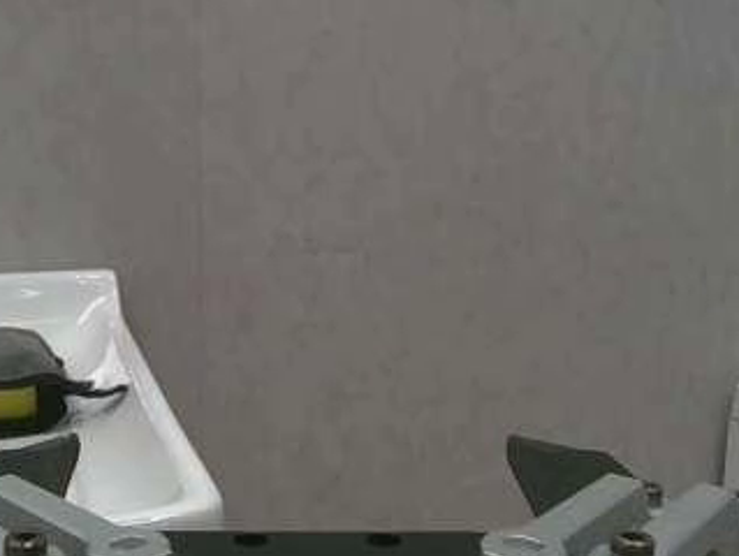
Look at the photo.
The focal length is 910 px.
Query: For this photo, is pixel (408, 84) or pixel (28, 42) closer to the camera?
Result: It's pixel (28, 42).
